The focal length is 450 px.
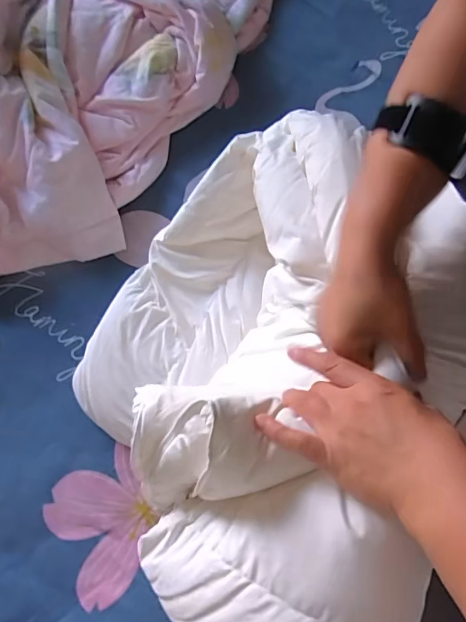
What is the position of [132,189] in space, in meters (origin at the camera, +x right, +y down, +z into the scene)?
(-0.162, -0.199, 0.737)

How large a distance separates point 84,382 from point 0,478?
0.212m

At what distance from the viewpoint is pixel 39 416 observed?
2.298ft

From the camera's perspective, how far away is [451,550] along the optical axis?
0.251 meters

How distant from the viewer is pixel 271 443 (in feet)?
1.058

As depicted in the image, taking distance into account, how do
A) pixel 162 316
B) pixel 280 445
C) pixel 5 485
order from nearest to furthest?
pixel 280 445 → pixel 162 316 → pixel 5 485

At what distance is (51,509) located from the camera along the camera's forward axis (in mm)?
662

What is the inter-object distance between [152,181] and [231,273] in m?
0.236

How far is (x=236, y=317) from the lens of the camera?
60.3 cm

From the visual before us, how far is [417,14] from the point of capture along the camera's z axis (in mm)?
777

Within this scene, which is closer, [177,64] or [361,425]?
[361,425]

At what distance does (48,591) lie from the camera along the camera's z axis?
63.7 cm

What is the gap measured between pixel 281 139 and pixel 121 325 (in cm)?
31.8

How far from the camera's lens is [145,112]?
73.0 cm

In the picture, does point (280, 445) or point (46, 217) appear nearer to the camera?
point (280, 445)

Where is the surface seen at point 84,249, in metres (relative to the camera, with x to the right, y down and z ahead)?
(-0.234, -0.099, 0.724)

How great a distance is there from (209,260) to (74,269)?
0.810 ft

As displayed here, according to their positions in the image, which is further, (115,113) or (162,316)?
(115,113)

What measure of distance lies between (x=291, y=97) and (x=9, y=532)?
82.0 centimetres

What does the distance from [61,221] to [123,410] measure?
31.0 centimetres

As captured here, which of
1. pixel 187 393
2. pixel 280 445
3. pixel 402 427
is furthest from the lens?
pixel 187 393

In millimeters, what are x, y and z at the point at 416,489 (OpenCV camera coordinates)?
(112, 108, 268)

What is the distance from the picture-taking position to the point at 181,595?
347 millimetres
